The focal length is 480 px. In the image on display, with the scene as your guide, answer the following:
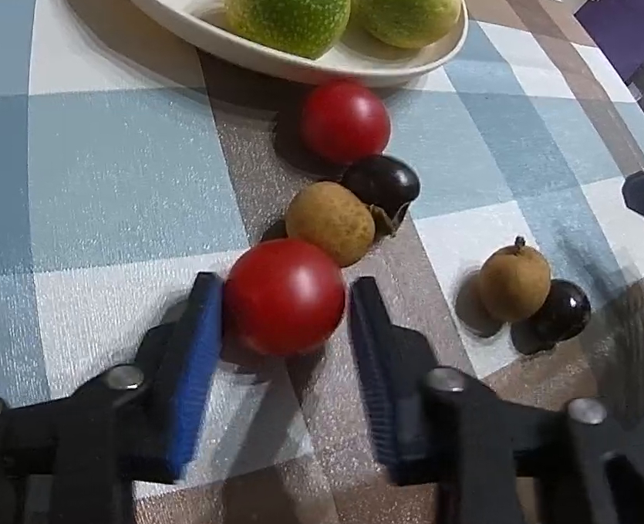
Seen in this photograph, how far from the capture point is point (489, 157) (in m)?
0.25

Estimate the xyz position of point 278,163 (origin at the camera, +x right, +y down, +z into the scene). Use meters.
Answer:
(-0.018, -0.039, 0.188)

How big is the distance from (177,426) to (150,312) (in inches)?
3.03

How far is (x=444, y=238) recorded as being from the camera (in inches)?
8.21

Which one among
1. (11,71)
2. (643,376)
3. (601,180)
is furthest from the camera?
(601,180)

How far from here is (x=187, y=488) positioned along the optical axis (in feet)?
0.42

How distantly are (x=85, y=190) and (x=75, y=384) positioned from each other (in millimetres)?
67

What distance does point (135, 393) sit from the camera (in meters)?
0.08

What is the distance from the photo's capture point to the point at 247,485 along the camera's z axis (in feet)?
0.45

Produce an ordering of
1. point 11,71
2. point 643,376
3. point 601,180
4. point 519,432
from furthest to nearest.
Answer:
point 601,180 → point 643,376 → point 11,71 → point 519,432

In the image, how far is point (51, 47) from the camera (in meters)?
0.16

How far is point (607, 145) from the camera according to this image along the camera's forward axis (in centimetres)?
32.3

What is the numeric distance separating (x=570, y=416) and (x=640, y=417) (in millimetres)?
217

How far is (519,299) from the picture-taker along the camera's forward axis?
183 mm

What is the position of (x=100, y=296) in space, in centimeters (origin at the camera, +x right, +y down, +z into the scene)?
(-6.9, 1.3, 13.9)

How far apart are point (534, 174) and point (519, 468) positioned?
224 millimetres

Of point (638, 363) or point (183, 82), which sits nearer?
point (183, 82)

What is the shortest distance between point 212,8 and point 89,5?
6.2cm

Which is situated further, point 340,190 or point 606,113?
point 606,113

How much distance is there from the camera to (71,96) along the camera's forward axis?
0.16m

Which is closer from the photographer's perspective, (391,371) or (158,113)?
(391,371)

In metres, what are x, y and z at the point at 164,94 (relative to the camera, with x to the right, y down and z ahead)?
(-0.065, -0.067, 0.178)

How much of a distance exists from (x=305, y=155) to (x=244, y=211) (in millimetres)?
40
